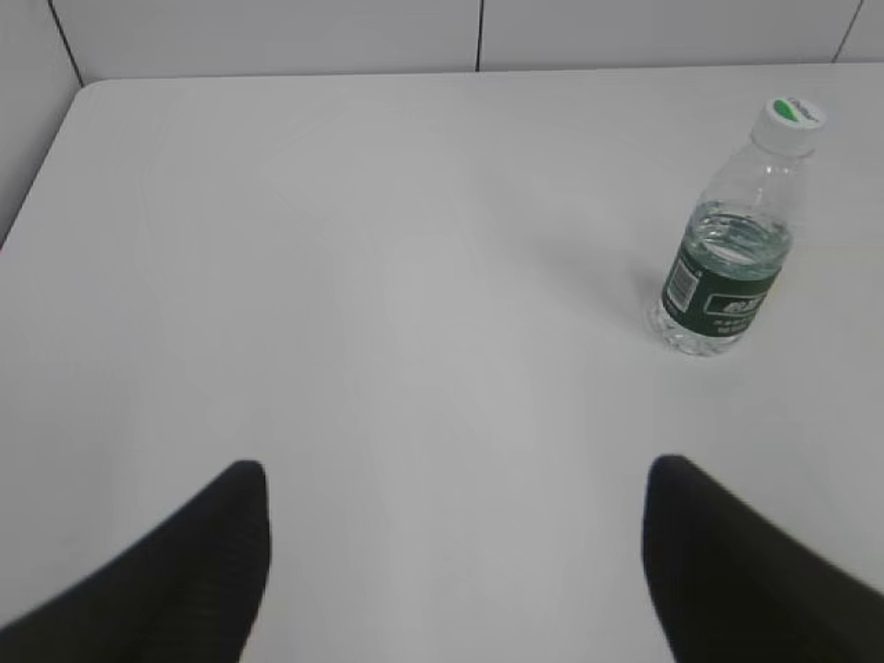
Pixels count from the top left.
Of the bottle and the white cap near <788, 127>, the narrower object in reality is the white cap.
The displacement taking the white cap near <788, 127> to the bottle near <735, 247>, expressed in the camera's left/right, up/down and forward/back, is 0.5 inches to the left, 2.4 inches down and 1.4 inches forward.
